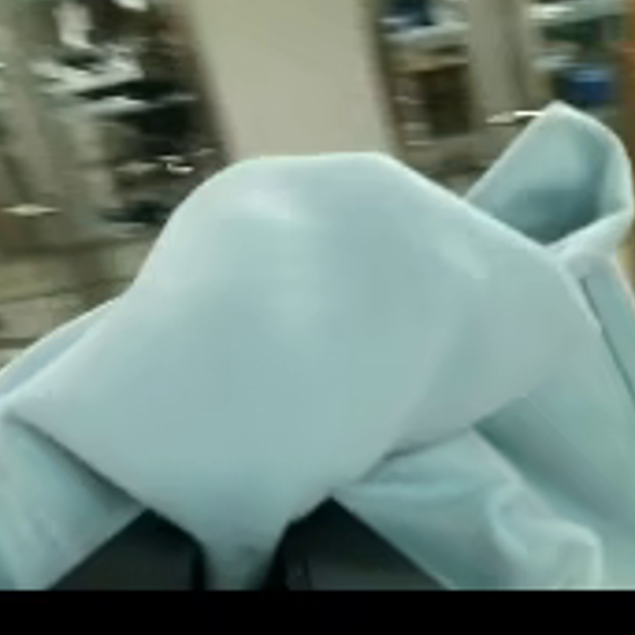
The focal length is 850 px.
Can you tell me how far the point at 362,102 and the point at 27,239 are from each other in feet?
6.370

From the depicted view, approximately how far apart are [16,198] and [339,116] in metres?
1.991

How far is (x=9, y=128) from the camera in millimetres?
3043

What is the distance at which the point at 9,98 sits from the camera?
3.023m

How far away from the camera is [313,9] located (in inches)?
54.76

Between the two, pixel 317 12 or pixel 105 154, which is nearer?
pixel 317 12

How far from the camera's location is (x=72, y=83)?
3066 millimetres

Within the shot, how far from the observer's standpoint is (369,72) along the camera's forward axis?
1438 millimetres

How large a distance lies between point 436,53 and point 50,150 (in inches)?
55.66

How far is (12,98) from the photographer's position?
9.926 feet

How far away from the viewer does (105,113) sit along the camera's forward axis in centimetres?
310.2

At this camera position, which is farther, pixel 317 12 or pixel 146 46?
pixel 146 46

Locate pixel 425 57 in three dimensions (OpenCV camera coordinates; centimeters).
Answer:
(35.3, -86.2, 287.9)

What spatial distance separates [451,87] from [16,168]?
157.4 cm

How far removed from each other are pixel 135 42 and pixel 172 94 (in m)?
0.226

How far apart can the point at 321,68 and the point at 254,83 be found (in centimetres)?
11.3

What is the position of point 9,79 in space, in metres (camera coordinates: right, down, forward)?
(-1.115, -0.864, 3.008)

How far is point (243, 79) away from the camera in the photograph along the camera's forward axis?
1416 millimetres

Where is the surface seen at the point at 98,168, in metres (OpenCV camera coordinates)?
(-0.818, -0.557, 3.129)

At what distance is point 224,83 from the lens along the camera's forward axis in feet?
4.639
